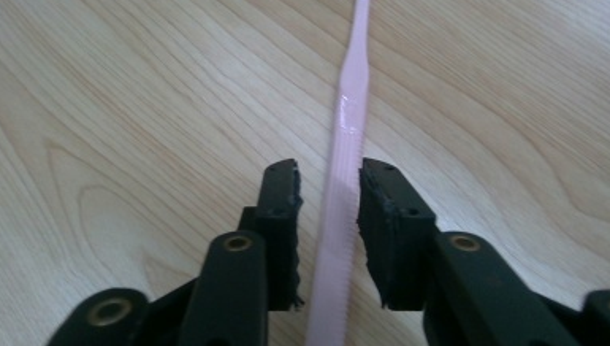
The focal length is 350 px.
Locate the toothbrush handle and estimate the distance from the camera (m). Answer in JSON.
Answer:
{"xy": [352, 121], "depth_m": 0.142}

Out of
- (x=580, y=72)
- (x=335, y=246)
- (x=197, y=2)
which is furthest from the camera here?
(x=197, y=2)

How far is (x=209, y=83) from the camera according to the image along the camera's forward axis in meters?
0.15

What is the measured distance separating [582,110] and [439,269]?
11.5 centimetres

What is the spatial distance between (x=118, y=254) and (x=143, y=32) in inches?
4.11

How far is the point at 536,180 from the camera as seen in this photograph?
0.13 metres

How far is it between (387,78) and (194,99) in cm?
8.4

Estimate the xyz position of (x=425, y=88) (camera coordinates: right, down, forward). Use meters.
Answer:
(0.050, -0.035, 0.144)

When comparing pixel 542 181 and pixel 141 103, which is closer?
pixel 542 181

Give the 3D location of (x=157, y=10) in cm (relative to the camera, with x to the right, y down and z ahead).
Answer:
(-7.3, -8.0, 16.6)

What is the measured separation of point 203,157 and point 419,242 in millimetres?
97

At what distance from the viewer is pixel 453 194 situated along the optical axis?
0.428 feet

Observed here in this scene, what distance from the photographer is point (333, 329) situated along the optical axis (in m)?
0.12

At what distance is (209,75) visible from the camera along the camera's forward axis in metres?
0.15

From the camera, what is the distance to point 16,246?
137 mm

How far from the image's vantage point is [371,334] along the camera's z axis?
119 millimetres

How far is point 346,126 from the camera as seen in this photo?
0.14m

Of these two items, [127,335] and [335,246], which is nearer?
[127,335]
